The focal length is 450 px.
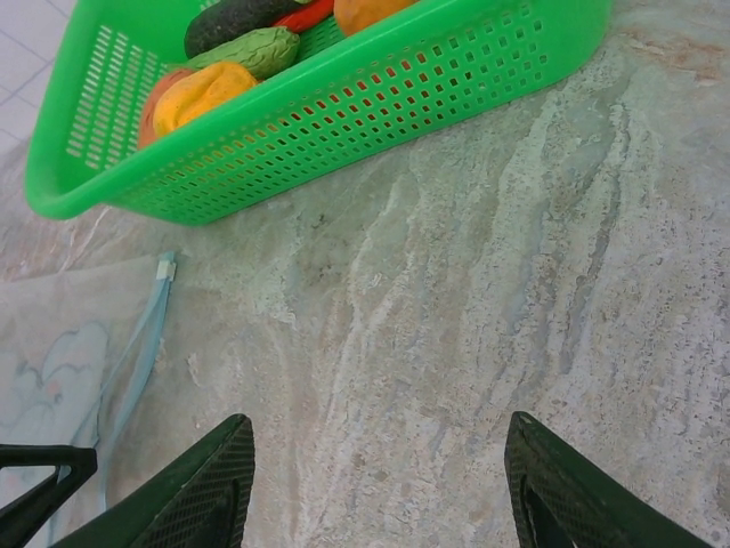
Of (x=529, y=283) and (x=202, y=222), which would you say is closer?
(x=529, y=283)

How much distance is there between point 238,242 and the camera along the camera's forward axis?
310 mm

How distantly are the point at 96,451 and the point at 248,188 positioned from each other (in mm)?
193

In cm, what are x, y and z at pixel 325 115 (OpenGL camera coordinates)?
(-2.1, 7.8, -21.9)

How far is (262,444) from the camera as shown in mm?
244

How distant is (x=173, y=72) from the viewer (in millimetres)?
321

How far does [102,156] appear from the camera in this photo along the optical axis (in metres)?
0.31

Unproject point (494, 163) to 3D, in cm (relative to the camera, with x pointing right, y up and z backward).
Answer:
(6.6, 5.8, -23.5)

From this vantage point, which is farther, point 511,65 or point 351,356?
point 351,356

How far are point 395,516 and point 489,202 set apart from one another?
0.16 metres

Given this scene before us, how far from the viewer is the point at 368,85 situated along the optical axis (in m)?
0.20

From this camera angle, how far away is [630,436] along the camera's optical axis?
167 mm

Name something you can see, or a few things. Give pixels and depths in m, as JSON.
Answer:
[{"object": "yellow fruit", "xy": [207, 93], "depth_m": 0.258}, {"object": "basket", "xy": [342, 126], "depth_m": 0.231}]

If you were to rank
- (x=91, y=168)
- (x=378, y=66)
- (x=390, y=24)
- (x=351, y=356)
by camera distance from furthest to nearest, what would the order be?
1. (x=91, y=168)
2. (x=351, y=356)
3. (x=378, y=66)
4. (x=390, y=24)

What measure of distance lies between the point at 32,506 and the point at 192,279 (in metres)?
0.16

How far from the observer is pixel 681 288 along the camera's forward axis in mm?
176

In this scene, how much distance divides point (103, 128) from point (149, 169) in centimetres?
14.2

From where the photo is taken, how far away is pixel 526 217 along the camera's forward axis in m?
0.22
